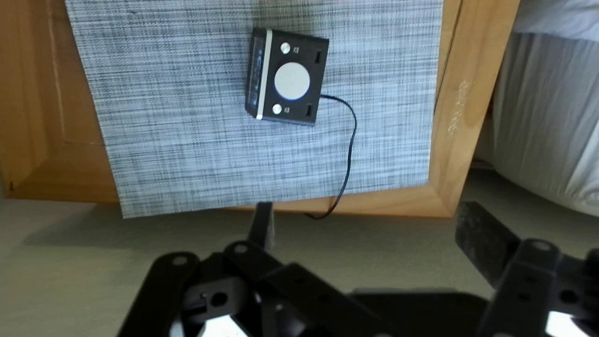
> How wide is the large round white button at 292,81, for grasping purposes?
4.1 cm.
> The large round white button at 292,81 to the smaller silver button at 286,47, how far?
3.6 cm.
